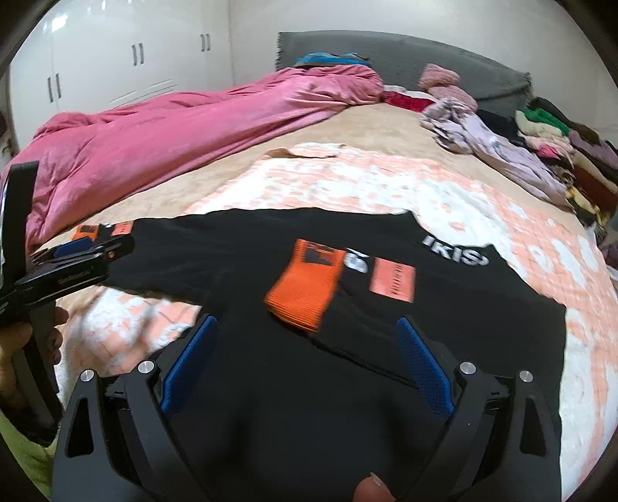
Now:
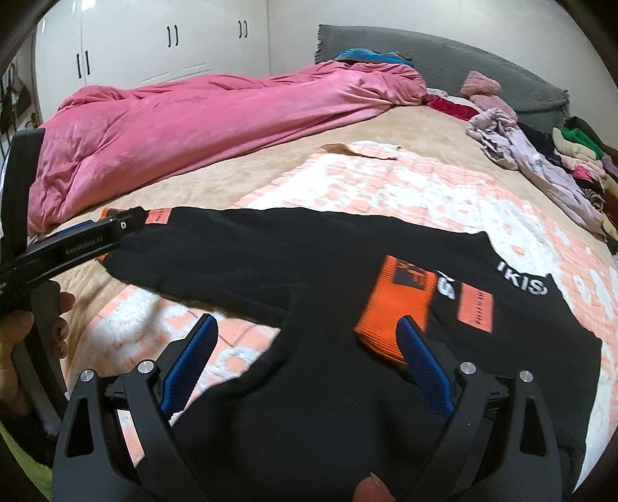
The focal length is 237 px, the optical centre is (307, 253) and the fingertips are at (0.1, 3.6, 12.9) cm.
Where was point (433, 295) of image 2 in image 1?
[341, 270]
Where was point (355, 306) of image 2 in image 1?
[268, 283]
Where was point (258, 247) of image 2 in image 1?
[197, 244]
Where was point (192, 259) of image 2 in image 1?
[147, 259]
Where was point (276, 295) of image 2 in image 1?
[206, 280]
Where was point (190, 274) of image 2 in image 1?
[146, 271]
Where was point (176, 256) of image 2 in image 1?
[136, 259]
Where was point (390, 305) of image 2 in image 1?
[298, 281]
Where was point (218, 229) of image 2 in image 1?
[169, 234]
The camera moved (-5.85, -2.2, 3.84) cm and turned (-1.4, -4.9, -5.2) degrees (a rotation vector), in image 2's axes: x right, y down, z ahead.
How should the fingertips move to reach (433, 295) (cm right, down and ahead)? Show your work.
Match in image 1: (341, 270)
Lens distortion: too large to triangulate
Estimated depth ≈ 18.2 cm
Right of the camera ≈ 11.0 cm
Down from the camera ≈ 3.7 cm
Offset = (right, down, depth) - fingertips = (11.0, 3.7, 18.2) - (0.1, 3.6, 12.9) = (10.9, 0.1, 5.3) cm
Would closing now pinch that exact spot? no
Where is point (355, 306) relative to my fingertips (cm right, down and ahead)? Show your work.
Match in image 1: (268, 283)
Lens distortion: small
With the camera's turn undone = (268, 283) rotated by (1.4, 4.9, 5.2) degrees = (286, 274)
Shift in x = 286 - 355 = -69 px
Pixels from centre = 286 - 307 = -21 px
Depth = (focal length * move right - pixels from centre * move ahead) / shift = (237 * (-5.85) - (-21) * 3.84) / (-69) = (-1386.45 - (-80.64)) / (-69) = -1305.81 / (-69) = 18.9 cm
Right of the camera ≈ 4.0 cm
Down from the camera ≈ 4.4 cm
Offset = (right, down, depth) - fingertips = (4.0, 4.4, 18.9) - (0.1, 3.6, 12.9) = (3.9, 0.8, 6.0) cm
Would closing now pinch that exact spot? no
